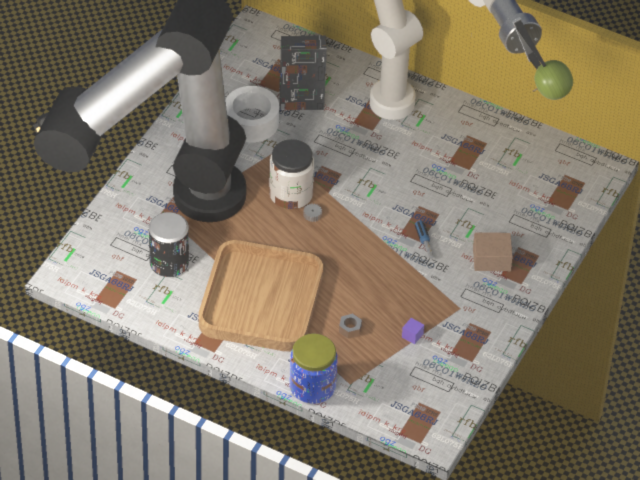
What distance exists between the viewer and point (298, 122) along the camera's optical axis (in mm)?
5449

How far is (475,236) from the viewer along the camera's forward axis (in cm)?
521.2

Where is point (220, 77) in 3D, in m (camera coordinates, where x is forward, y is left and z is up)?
(5.053, 0.183, 0.298)

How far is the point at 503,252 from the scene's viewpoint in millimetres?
5188

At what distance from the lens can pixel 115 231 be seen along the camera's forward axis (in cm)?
525.2

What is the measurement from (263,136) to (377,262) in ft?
1.243

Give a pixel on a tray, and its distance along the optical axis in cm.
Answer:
(260, 295), 515.5 cm

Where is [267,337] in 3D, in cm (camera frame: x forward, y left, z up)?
(505.9, 9.7, -17.9)

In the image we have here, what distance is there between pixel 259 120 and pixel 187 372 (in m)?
0.913

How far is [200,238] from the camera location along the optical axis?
5246 millimetres

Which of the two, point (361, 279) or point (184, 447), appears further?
point (361, 279)

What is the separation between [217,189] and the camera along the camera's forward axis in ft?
17.063

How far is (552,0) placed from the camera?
271.77 inches

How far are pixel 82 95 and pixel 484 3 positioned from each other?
2.576ft

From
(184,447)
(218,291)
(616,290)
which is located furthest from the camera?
(616,290)

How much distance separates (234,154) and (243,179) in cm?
11.2

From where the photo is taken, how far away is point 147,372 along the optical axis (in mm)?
6105

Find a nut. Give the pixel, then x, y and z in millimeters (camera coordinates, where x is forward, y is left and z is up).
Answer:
[350,321], at (5114, -57, -151)

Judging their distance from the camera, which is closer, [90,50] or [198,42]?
[198,42]
